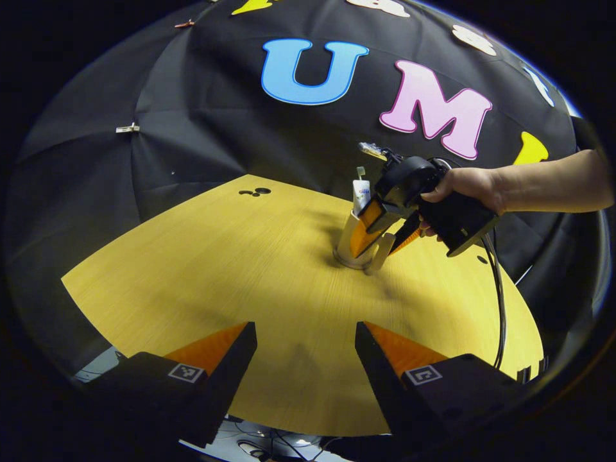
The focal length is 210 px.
[request] Looking from the camera, how much further away is the spot at pixel (301, 125) than the spot at pixel (403, 278) in millimeters? Format: JSON
[reply] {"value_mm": 178}
[request] Looking at this photo, is the spot at pixel (467, 281) farther from the camera than the spot at pixel (269, 376)? Format: JSON
[reply] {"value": true}
[request] Verify: the spot at pixel (422, 352) has smaller depth from the camera than the spot at pixel (269, 274). Format: JSON
[reply] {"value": true}
